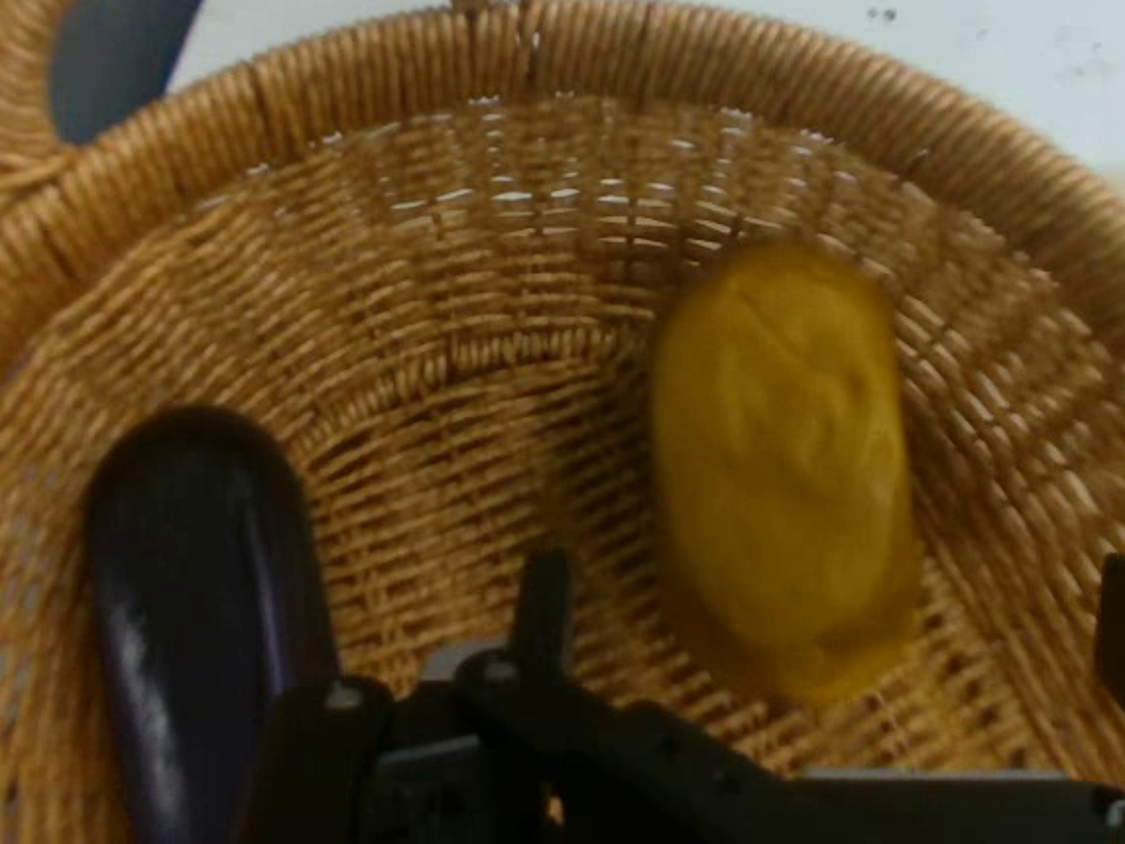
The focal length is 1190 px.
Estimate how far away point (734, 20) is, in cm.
22.1
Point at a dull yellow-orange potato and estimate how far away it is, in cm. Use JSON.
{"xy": [789, 543], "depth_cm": 20.3}
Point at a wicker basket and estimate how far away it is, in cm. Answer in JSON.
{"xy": [404, 239], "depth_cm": 25.7}
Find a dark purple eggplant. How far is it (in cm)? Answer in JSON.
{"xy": [211, 608], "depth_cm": 22.0}
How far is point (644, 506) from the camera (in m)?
0.27
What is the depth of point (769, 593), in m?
0.20
